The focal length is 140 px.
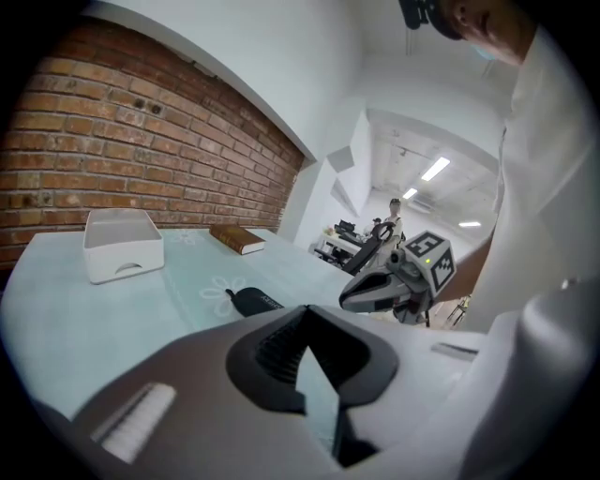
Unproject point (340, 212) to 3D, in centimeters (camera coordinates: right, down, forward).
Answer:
(90.2, -57.4, 317.8)

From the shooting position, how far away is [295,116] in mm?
680

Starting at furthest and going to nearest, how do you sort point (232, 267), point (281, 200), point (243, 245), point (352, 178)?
point (352, 178) → point (281, 200) → point (243, 245) → point (232, 267)

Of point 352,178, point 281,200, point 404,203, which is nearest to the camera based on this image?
point 281,200

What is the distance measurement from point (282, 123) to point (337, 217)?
2.57m

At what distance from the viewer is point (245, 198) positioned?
834 millimetres

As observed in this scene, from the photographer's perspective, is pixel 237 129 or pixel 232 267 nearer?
pixel 232 267

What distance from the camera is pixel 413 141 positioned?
199.7 cm

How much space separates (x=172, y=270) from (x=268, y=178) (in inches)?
31.98

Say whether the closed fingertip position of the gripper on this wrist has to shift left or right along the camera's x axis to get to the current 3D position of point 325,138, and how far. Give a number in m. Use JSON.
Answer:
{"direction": "right", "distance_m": 0.193}

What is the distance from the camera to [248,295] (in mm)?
286

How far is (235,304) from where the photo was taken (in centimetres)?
28.4

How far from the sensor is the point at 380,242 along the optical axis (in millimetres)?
875

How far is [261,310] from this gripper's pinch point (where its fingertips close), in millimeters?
206

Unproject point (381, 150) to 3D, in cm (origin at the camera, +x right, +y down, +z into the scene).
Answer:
(194.5, -213.1, 288.7)

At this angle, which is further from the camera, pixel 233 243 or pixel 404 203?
pixel 404 203

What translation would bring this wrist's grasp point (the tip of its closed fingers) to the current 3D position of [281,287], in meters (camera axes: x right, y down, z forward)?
(-0.073, 0.111, 0.334)

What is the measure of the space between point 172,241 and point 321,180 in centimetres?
113.9

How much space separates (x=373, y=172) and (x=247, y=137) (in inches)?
188.45

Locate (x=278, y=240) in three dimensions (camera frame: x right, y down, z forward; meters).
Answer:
(-0.147, 0.021, 0.902)

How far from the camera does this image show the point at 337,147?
1015 millimetres

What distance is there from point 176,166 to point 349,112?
130.2 centimetres

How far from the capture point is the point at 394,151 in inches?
104.84

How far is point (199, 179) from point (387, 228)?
1.23 metres

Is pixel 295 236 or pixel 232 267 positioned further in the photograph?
pixel 295 236

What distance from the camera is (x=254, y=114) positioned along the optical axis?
0.60 metres

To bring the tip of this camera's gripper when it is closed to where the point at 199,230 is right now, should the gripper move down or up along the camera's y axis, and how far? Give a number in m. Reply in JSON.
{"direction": "up", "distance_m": 0.086}
